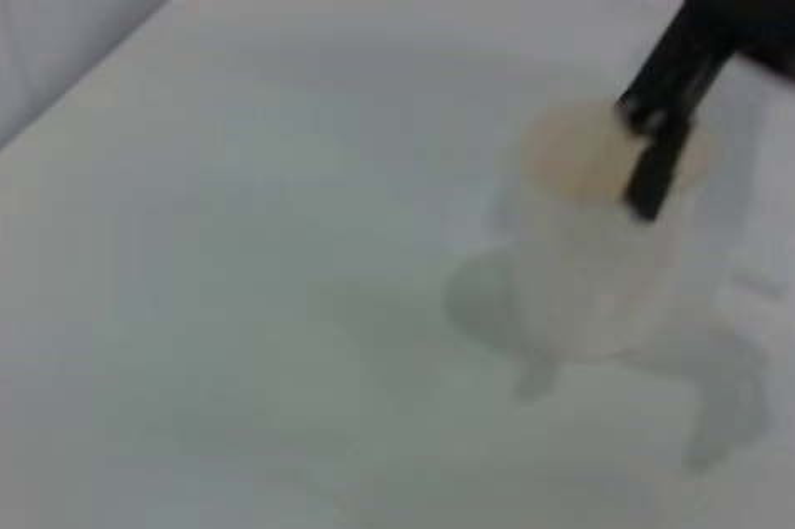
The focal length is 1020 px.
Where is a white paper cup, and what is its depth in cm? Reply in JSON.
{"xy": [594, 272], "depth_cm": 37.4}
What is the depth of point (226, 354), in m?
0.430
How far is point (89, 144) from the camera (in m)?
0.554
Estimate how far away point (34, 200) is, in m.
0.521
